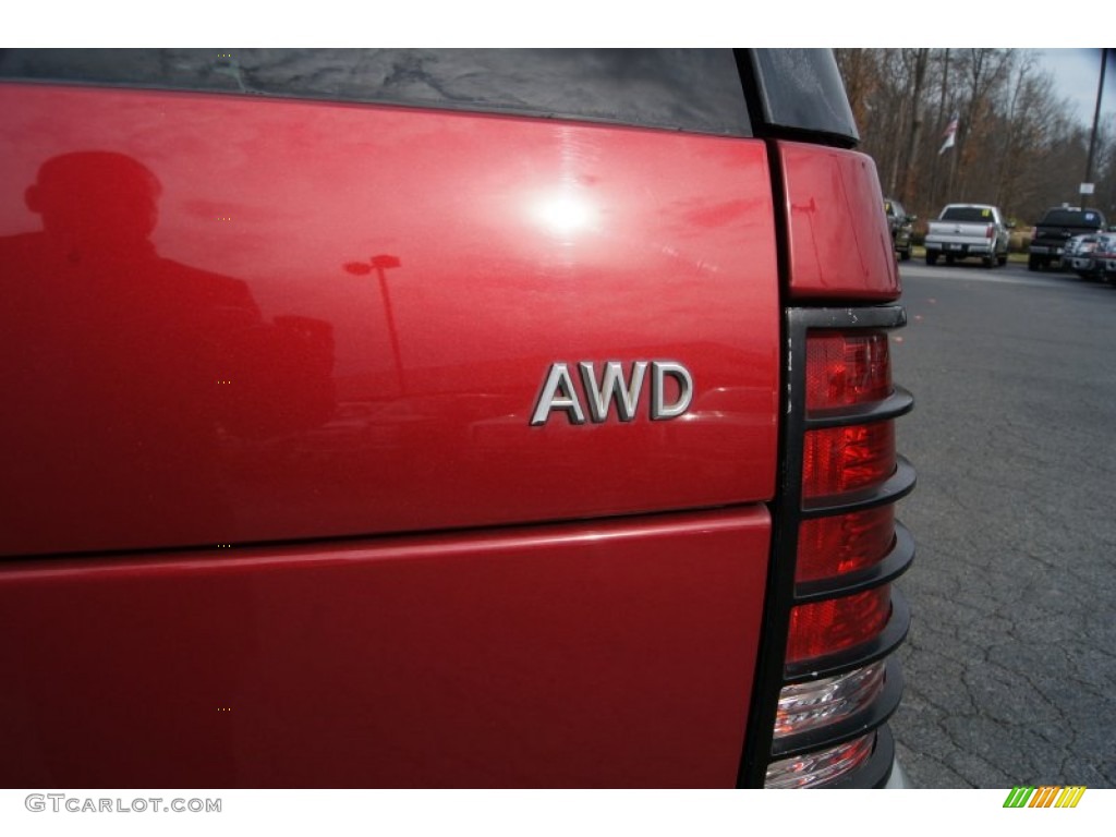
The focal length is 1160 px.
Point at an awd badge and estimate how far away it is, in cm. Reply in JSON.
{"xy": [614, 391], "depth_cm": 82.0}
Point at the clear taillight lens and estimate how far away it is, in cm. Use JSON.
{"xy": [827, 700], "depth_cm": 96.4}
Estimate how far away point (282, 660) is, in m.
0.824
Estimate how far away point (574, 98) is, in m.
0.848
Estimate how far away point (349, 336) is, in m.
0.790
